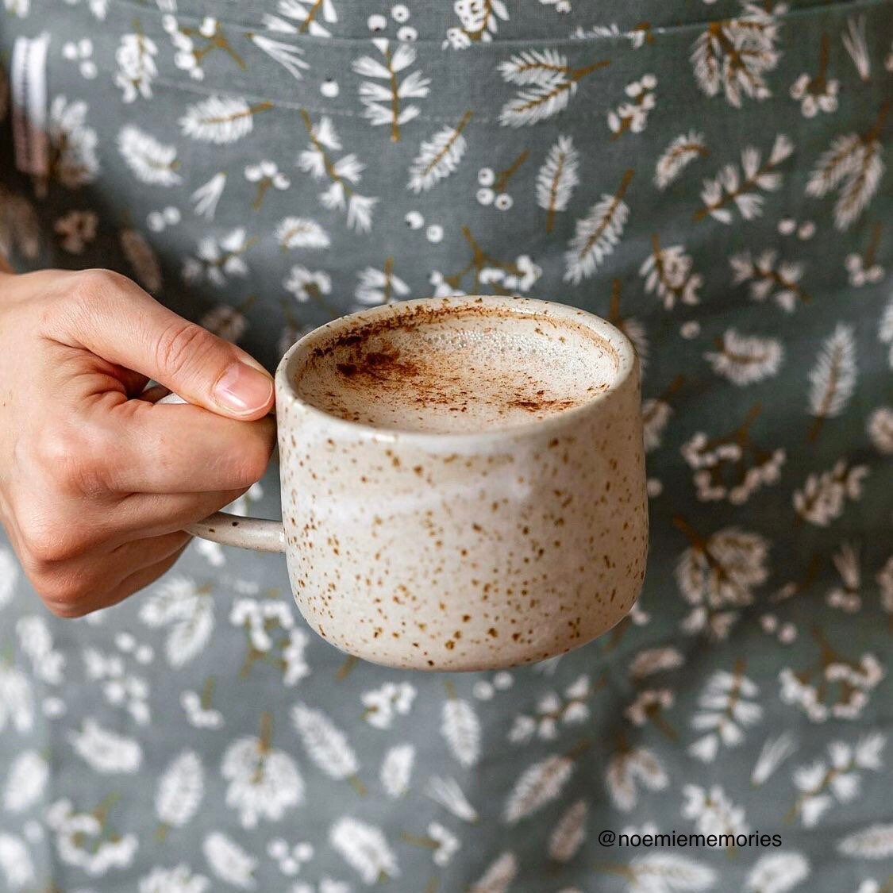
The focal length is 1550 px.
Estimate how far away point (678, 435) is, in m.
0.49
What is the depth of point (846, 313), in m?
0.49
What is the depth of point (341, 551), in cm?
35.5
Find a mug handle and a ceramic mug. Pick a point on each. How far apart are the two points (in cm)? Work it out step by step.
Mug handle: at (236, 524), depth ≈ 39.5 cm
Ceramic mug: at (459, 514), depth ≈ 34.2 cm
Offset across the image ≈ 5.7 cm
Depth offset = 39.5 − 34.2 = 5.3 cm
Total distance = √(offset across the image² + depth offset²) = √(5.7² + 5.3²) = 7.8 cm
